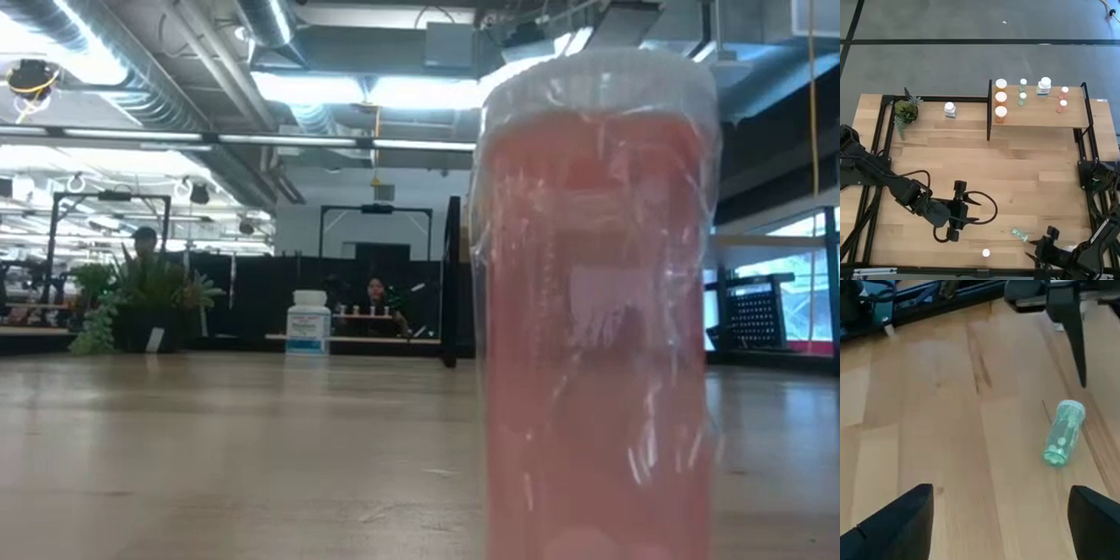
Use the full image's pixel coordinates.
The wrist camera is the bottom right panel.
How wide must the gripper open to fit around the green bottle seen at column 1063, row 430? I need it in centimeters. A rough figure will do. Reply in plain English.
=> The real width of the green bottle seen at column 1063, row 430 is roughly 3 cm.
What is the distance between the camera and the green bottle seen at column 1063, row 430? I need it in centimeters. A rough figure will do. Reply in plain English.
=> From the viewpoint of this photo, the green bottle seen at column 1063, row 430 is 33 cm away.
